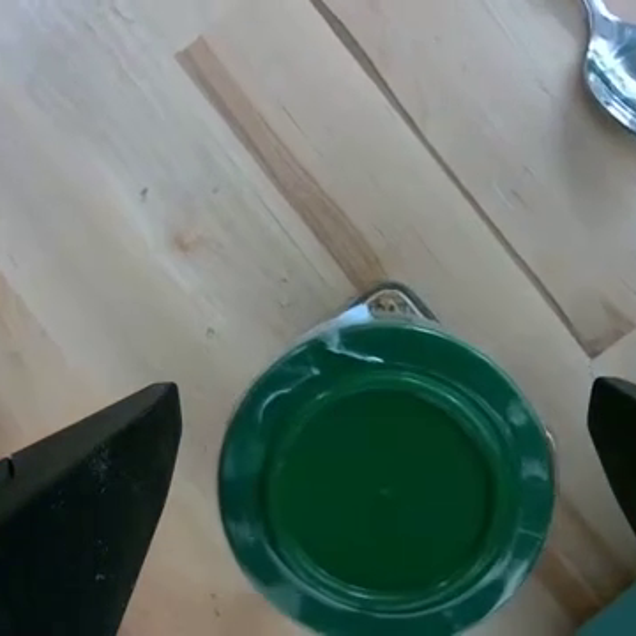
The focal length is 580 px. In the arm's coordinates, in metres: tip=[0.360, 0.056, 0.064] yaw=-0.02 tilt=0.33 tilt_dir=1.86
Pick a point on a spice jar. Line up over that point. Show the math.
Spice jar: at (386, 476)
Going straight down, the gripper lands at: (400, 412)
Error right in the image ≈ -0.002 m
Error up in the image ≈ -0.001 m
Image right, in the arm's axes = (cos(yaw), sin(yaw)) = (cos(-0.02), sin(-0.02)) = (1.000, -0.020)
Image up, in the arm's axes = (-sin(yaw), cos(yaw)) = (0.020, 1.000)
Move = error right × image right + error up × image up = -0.002 × (1.000, -0.020) + (-0.001) × (0.020, 1.000) = (-0.002, -0.001) m
New position = tip + move = (0.360, 0.056) + (-0.002, -0.001) = (0.358, 0.055) m
Length of the move = √((-0.002)² + (-0.001)²) = 0.002 m
Lined up before moving (within 0.02 m)? 0.002 < 0.02, so yes
